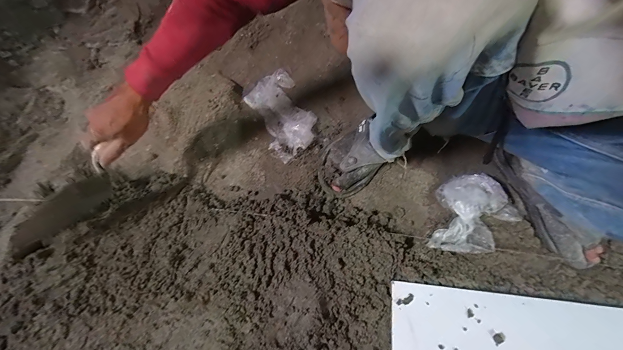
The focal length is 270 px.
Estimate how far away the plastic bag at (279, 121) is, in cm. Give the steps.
Opposite edges: (259, 80), (304, 149)
Real size ≈ 20.0 cm
Apparent size = √((304 - 259)² + (149 - 80)²) = 82 px
Depth = focal length × real size / apparent size = 270 × 20.0 / 82 = 65.9 cm
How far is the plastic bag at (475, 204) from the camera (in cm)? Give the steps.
Opposite edges: (426, 245), (522, 216)
Real size ≈ 18.9 cm
Apparent size = √((522 - 426)² + (245 - 216)²) = 100 px
Depth = focal length × real size / apparent size = 270 × 18.9 / 100 = 51.0 cm
